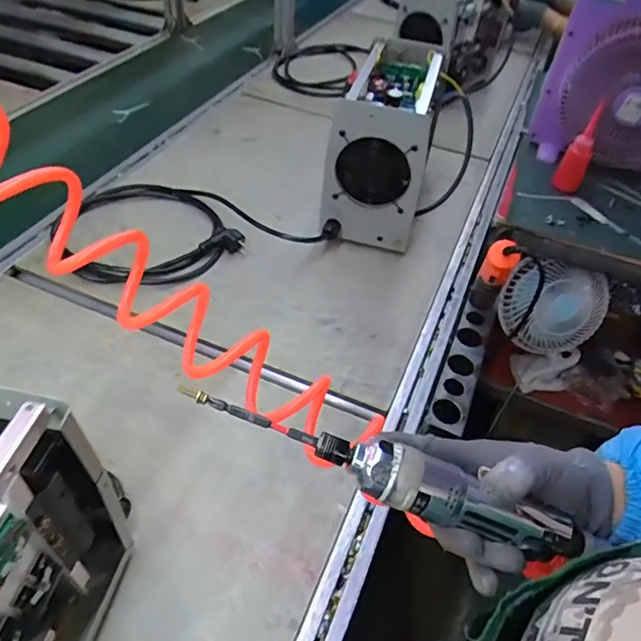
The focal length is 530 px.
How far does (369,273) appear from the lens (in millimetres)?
856

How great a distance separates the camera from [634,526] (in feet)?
1.178

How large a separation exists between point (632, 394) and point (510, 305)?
0.362 metres

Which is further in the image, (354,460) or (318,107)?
(318,107)

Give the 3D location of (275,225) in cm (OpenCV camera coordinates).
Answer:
(-8.2, -17.0, 95.1)

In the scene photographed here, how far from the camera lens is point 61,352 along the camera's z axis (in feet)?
2.241

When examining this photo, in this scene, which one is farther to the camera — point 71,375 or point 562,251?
point 562,251

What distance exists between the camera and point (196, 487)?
59.2 centimetres

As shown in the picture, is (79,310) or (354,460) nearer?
(354,460)

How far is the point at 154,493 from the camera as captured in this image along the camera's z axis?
571 mm

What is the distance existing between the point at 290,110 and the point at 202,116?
8.65 inches

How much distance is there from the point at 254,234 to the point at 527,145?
0.641 metres

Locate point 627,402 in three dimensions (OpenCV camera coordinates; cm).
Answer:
(66.6, 17.7, 114.7)

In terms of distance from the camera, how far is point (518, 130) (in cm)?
113.6

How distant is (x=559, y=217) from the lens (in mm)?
895

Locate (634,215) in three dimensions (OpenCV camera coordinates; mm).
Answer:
(543, -181, 914)

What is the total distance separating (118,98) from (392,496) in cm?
132.3

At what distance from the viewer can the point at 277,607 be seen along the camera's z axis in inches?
19.71

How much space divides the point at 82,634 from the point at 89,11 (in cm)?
185.4

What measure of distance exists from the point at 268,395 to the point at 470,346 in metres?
0.320

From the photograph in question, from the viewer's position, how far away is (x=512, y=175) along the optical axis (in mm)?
1037

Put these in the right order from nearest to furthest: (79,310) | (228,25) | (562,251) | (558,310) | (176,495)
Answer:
(176,495)
(79,310)
(562,251)
(558,310)
(228,25)

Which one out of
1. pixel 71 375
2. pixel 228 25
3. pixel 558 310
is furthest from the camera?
pixel 228 25
